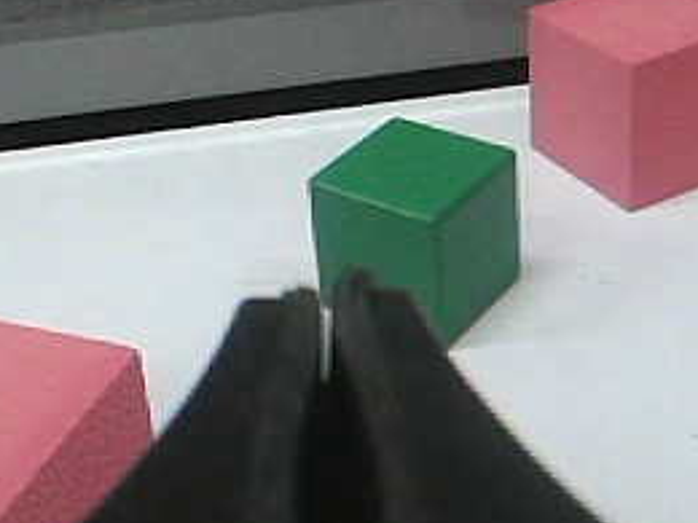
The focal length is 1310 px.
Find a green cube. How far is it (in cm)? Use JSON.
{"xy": [417, 202], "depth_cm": 39.6}
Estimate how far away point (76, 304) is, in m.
0.453
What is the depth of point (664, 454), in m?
0.362
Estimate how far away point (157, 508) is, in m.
0.081
